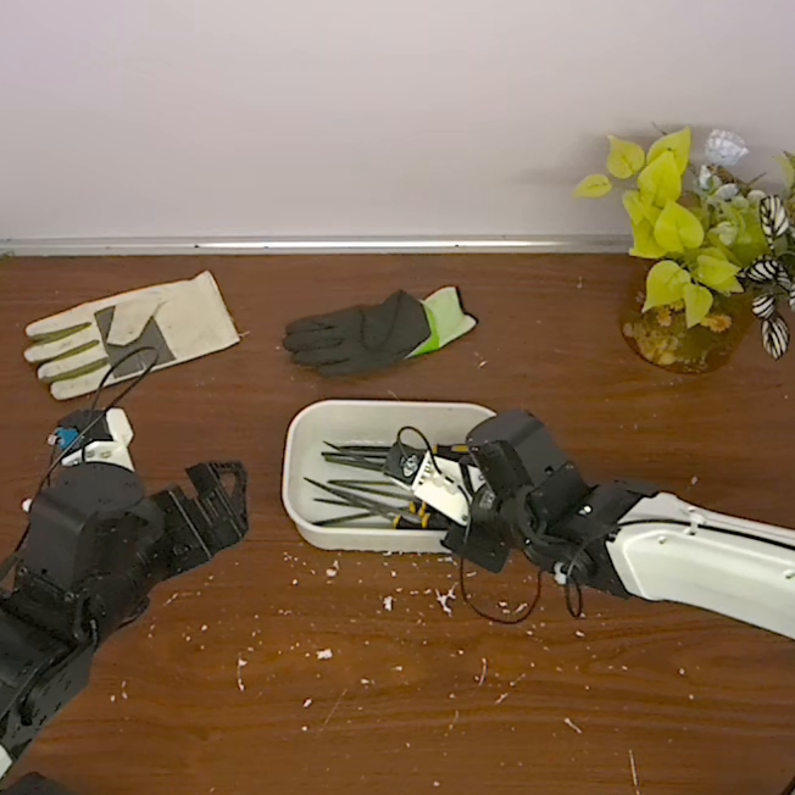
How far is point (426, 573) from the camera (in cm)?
93.4
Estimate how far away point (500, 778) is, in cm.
80.4
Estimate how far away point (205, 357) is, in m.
1.122
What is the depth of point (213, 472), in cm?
68.7
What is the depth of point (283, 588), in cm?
93.4
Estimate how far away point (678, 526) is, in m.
0.605
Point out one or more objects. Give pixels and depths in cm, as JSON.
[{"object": "beige grey work glove", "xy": [117, 337], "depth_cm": 113.7}, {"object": "amber glass plant vase", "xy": [661, 335], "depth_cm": 109.7}, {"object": "artificial green leafy plant", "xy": [693, 249], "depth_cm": 94.6}, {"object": "black green work glove", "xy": [378, 334], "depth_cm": 112.7}]
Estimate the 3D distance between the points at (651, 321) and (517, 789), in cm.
55.2
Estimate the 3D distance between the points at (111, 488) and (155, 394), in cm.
53.5
